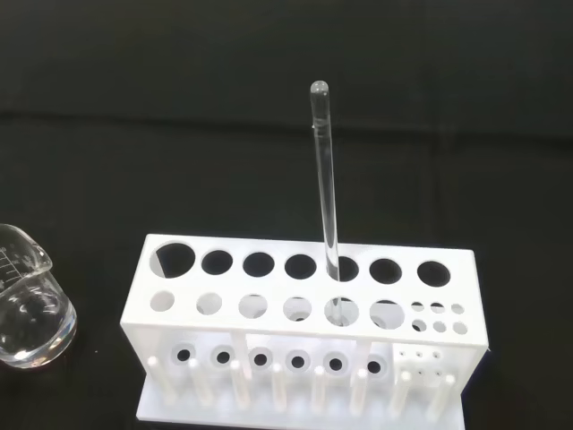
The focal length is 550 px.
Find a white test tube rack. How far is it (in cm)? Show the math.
Location: (237, 348)
Opposite edges: (122, 327), (487, 344)
Size in the image = √((487 − 122)² + (344 − 327)²) = 365 px
Real size ≈ 22.6 cm
Distance = focal length × real size / size in the image = 550 × 22.6 / 365 = 34.1 cm
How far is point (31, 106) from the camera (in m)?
0.612
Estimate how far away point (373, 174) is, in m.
0.538
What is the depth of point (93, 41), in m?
0.687
